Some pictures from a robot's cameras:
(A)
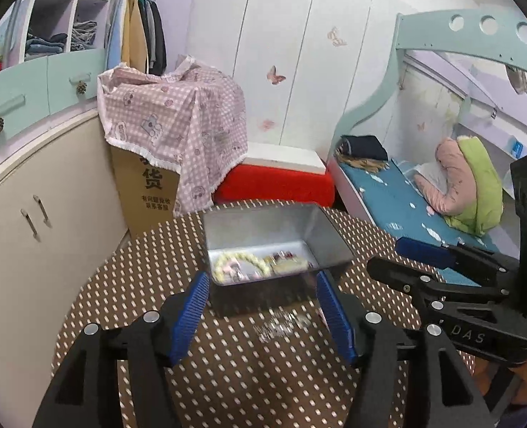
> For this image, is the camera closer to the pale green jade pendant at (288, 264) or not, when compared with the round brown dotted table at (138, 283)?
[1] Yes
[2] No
[2] No
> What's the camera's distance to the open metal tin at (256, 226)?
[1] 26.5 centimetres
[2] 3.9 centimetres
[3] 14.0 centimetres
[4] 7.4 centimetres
[1] 26.5 centimetres
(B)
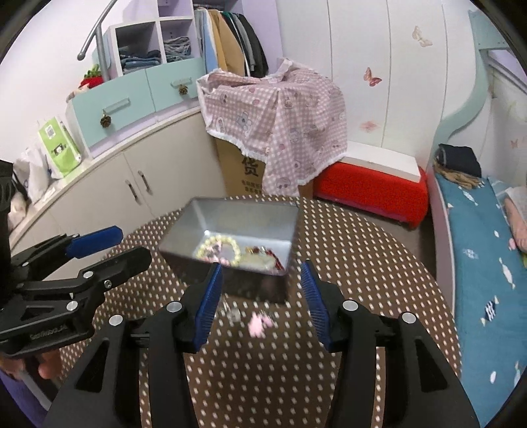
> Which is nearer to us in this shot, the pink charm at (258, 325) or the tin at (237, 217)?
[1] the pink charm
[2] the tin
[1] the pink charm
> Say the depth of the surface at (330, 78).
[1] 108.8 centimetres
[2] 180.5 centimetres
[1] 108.8 centimetres
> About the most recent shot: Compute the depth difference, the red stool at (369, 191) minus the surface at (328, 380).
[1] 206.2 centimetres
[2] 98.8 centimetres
[2] 98.8 centimetres
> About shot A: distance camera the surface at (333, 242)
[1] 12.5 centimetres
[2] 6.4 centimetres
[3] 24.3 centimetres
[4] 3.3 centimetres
[3] 24.3 centimetres
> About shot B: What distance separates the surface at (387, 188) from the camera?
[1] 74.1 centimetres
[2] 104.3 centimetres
[2] 104.3 centimetres
